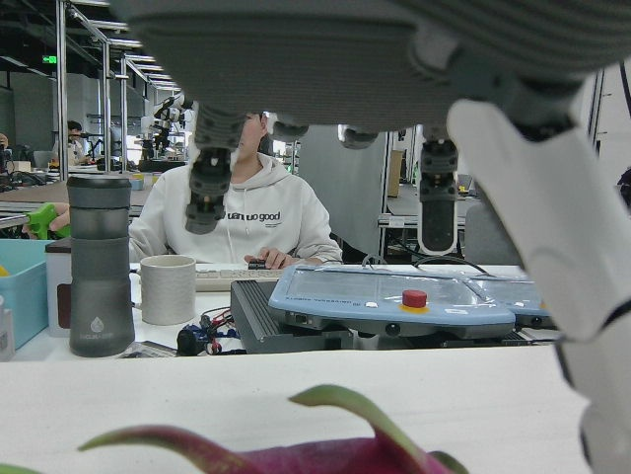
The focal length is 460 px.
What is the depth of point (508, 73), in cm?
7.3
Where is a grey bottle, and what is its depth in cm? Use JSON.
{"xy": [100, 261], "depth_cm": 56.6}
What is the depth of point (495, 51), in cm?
6.9
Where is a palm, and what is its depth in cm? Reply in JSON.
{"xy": [394, 50], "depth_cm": 8.1}
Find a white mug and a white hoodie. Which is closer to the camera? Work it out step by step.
White mug: at (169, 288), depth ≈ 69.1 cm
White hoodie: at (238, 218), depth ≈ 133.0 cm
Comparison: 69.1 < 133.0
Answer: white mug
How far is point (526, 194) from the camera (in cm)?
7.8
